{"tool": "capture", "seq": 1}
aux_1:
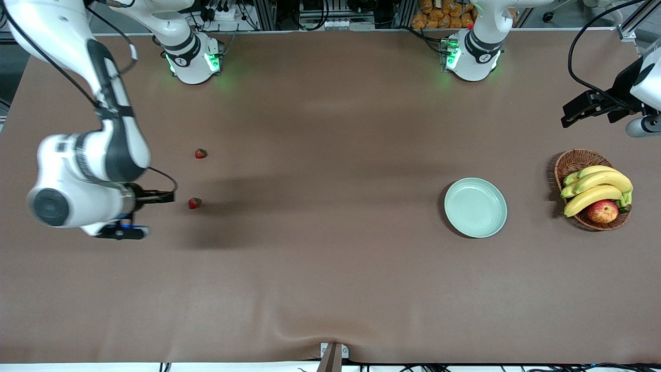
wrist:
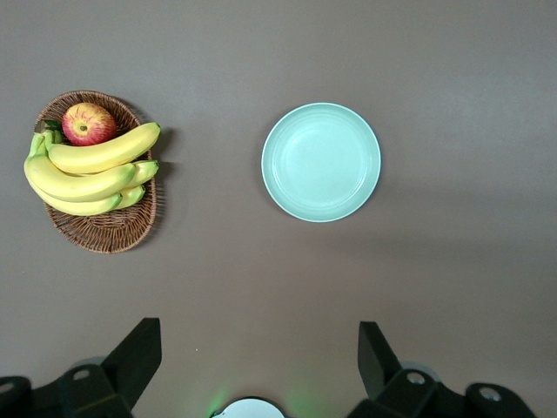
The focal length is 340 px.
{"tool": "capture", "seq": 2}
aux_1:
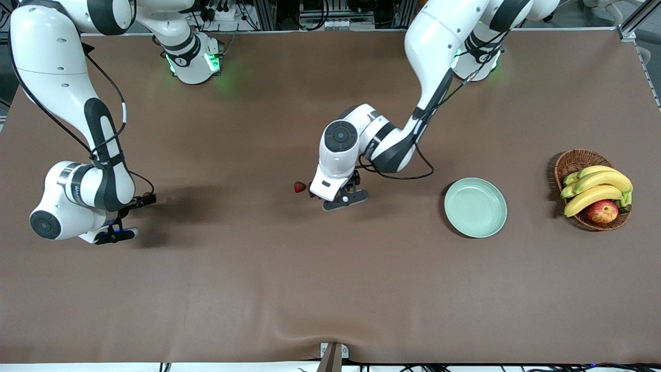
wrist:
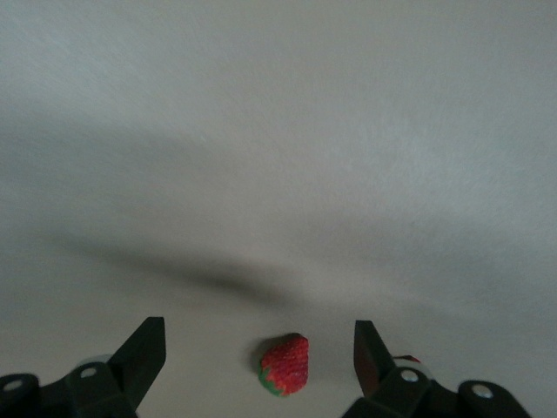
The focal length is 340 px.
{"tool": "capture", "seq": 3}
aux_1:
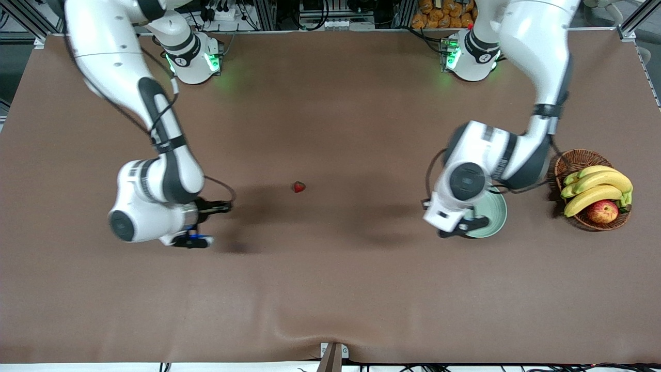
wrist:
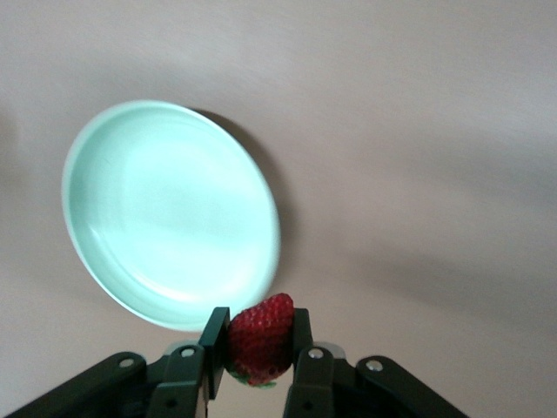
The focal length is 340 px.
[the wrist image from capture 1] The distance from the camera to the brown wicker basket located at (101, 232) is 62.2 cm.
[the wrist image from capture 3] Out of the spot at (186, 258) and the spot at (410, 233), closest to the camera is the spot at (410, 233).
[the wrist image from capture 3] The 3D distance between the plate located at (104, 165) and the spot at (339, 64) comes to 21.8 cm.
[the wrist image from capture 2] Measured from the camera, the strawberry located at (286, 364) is 21.0 cm away.
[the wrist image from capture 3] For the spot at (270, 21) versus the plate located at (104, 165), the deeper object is the plate located at (104, 165).
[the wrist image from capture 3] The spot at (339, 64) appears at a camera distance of 24.1 cm.
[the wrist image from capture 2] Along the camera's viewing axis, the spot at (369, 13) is 20.0 cm out.
